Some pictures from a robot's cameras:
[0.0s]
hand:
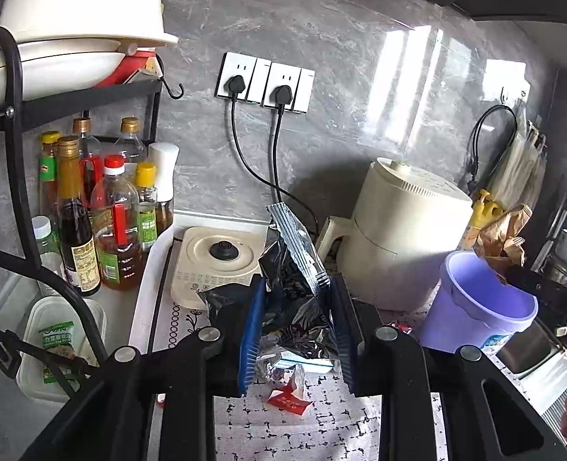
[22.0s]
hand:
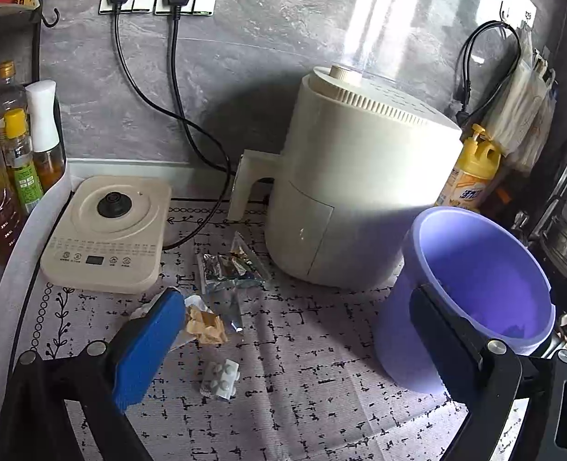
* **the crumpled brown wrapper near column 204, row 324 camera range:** 0.26 m
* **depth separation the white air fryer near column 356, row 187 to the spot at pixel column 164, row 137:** 0.14 m
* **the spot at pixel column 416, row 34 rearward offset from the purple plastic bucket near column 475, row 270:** 0.06 m
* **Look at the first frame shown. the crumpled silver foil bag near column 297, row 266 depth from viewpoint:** 0.13 m
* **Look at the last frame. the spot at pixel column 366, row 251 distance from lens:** 0.34 m
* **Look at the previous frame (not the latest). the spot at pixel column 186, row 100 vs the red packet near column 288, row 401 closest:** the red packet near column 288, row 401
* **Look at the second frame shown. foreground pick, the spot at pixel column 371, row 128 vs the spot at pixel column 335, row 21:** the spot at pixel column 371, row 128
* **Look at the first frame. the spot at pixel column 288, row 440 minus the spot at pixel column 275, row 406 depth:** -0.04 m
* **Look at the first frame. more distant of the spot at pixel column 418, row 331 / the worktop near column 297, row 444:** the spot at pixel column 418, row 331
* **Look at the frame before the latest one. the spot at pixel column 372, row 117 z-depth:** 0.55 m
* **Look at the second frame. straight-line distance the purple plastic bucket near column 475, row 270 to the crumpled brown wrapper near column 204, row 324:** 0.34 m
